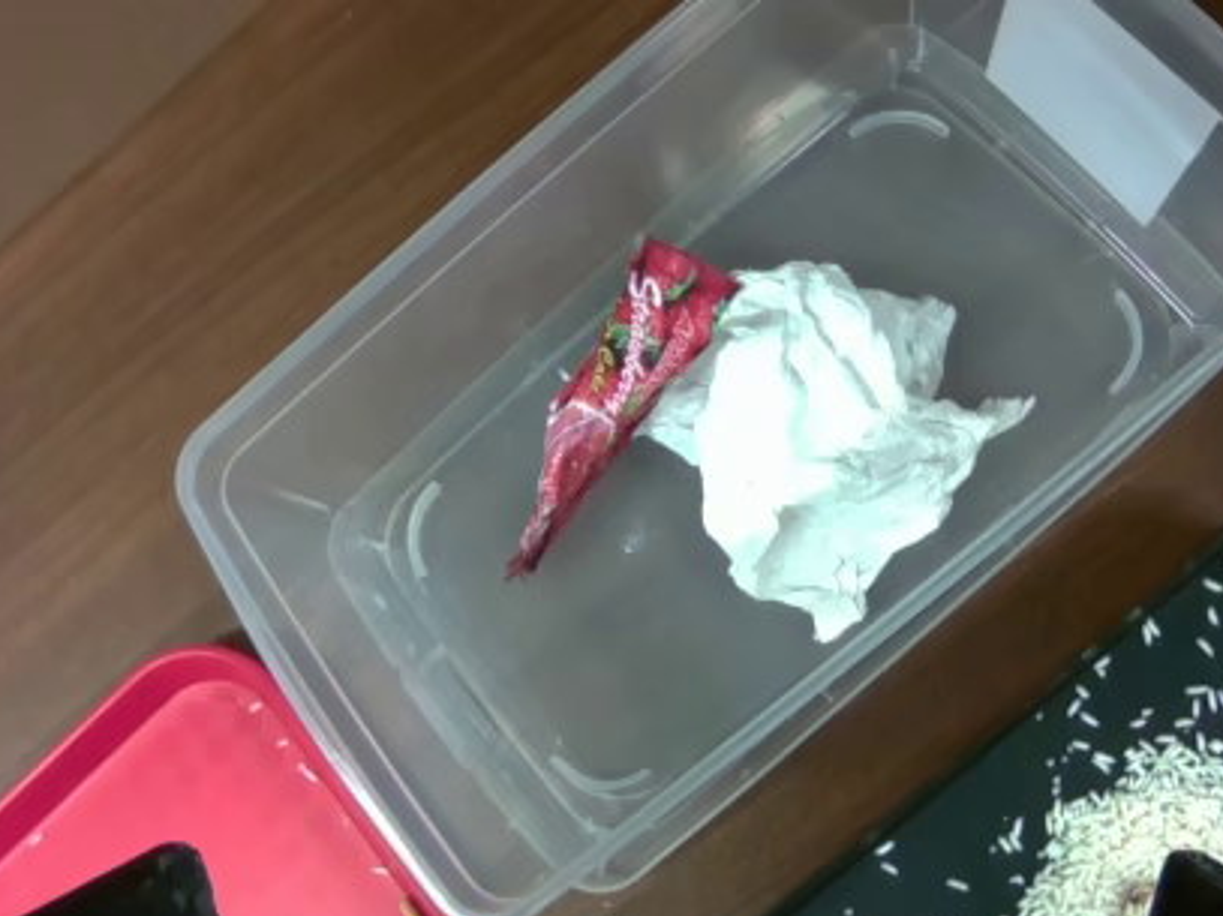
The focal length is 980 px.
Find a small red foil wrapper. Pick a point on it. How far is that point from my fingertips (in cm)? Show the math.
Where the fingertips would meet: pixel (677, 895), depth ≈ 9.5 cm
Small red foil wrapper: pixel (659, 331), depth ≈ 35.5 cm
Forward = object depth - fingertip depth = 35.5 - 9.5 = 26.0 cm
Right of the fingertips ≈ -0.7 cm
Down from the fingertips ≈ -11.0 cm
Distance = √(forward² + right² + down²) = √(26.0² + (-0.7)² + (-11.0)²) = 28.2 cm
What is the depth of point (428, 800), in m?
0.295
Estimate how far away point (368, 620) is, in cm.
38.6
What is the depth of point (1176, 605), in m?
0.341
